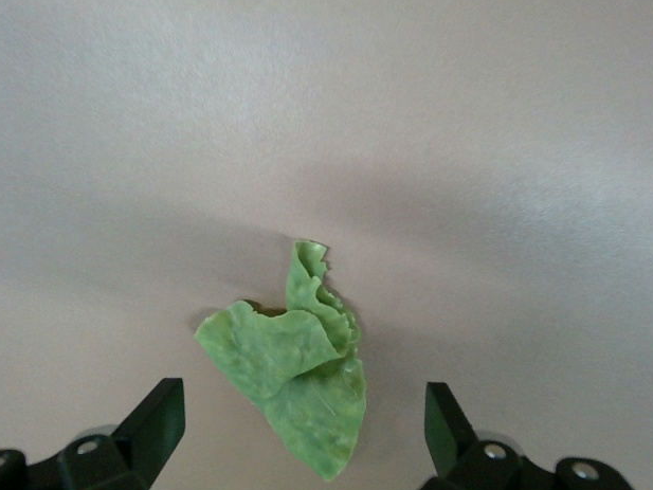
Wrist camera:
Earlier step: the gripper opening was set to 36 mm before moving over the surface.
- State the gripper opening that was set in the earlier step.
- 36 mm
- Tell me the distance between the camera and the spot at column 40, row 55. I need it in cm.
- The depth of the spot at column 40, row 55 is 21.4cm.
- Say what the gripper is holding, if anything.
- nothing
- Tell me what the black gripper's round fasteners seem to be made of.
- metal
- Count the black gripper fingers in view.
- There are two black gripper fingers in view.
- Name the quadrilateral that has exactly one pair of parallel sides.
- It is called a trapezoid, or a trapezium in British English.
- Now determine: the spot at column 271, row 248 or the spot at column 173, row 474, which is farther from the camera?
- Of the two, the spot at column 271, row 248 and the spot at column 173, row 474, the farther is the spot at column 173, row 474.
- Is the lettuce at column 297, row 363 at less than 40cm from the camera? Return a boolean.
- True
